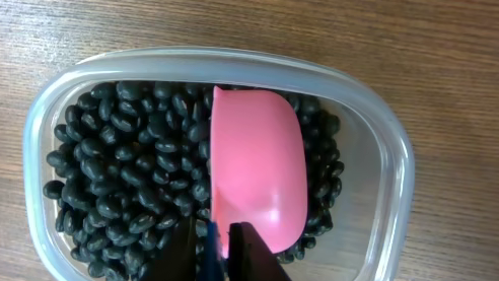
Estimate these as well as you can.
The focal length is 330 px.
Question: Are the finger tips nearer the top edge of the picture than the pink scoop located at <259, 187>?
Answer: No.

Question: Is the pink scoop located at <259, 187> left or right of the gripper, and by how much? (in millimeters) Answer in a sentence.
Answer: The side offset from the fingertips to the pink scoop located at <259, 187> works out to 16 millimeters right.

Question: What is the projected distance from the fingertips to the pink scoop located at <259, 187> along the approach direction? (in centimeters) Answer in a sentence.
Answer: The approach depth from the fingertips to the pink scoop located at <259, 187> is about 3.1 centimeters.

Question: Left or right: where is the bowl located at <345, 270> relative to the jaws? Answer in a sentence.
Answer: In the photo, the bowl located at <345, 270> is found to the right of the gripper.

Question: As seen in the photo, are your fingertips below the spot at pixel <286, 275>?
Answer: No.

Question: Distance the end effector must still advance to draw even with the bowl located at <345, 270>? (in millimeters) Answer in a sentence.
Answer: Depth-wise, along the approach, the bowl located at <345, 270> lies in front of the fingers by 80 millimeters.

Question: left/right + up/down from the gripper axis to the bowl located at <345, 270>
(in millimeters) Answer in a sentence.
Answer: It's 83 millimeters right and 107 millimeters down in the gripper's frame.

